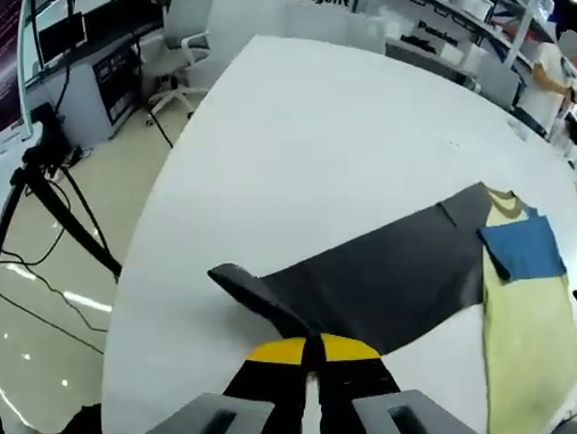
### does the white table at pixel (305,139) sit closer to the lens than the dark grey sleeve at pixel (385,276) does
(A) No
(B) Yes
A

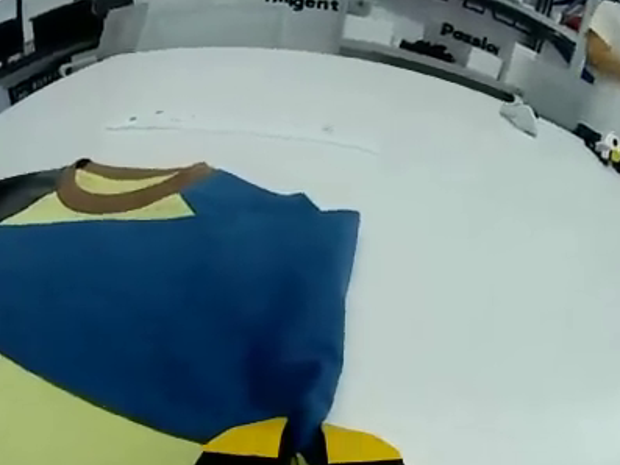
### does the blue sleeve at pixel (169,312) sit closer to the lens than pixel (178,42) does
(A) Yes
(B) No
A

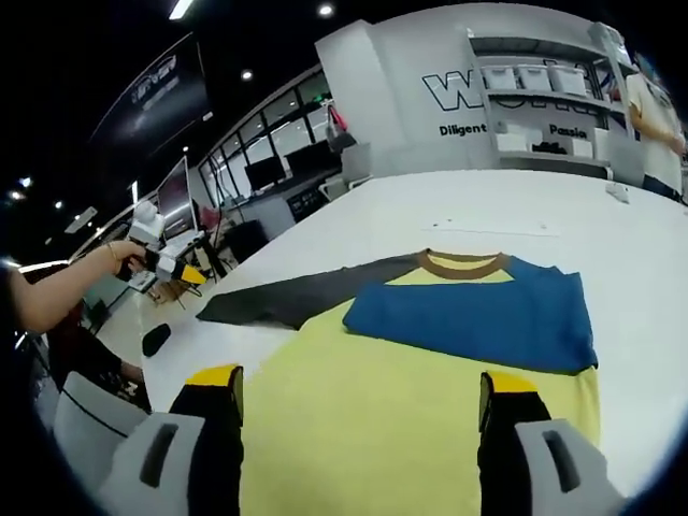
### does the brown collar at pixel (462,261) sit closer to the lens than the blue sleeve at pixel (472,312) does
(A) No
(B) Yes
A

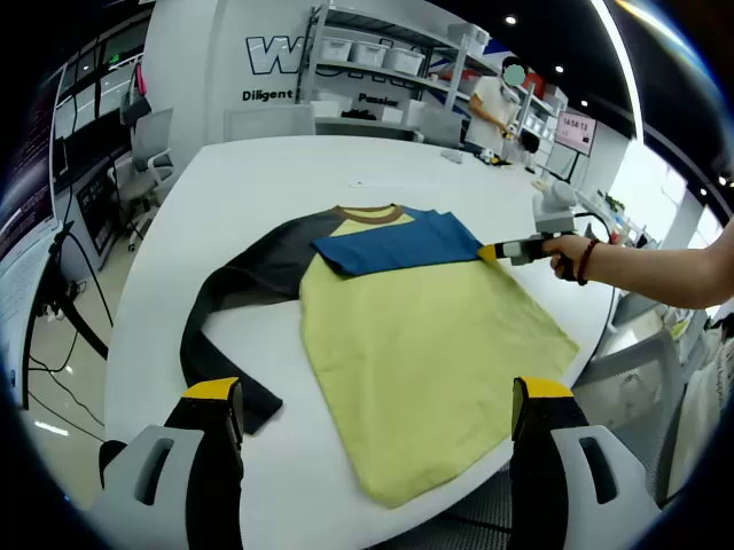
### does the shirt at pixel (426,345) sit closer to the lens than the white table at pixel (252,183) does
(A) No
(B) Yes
B

